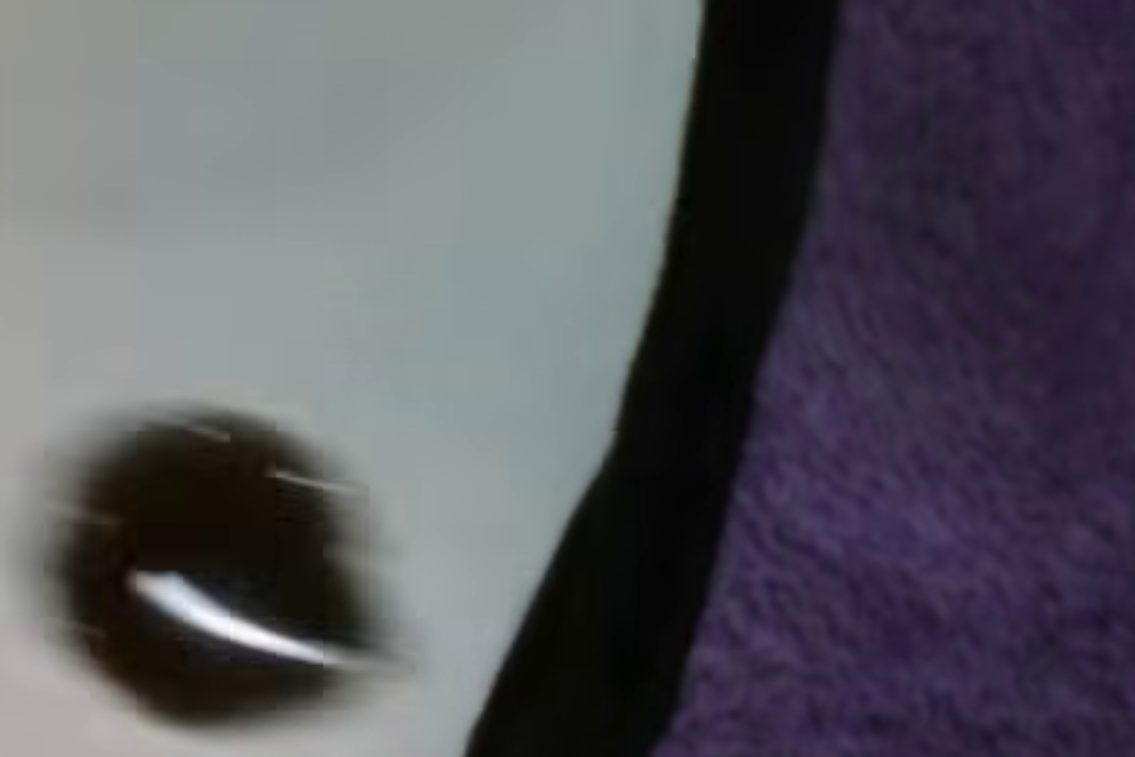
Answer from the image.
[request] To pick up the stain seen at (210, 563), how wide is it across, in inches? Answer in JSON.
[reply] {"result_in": 1.1}
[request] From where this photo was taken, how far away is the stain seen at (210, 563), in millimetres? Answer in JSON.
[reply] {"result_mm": 148}
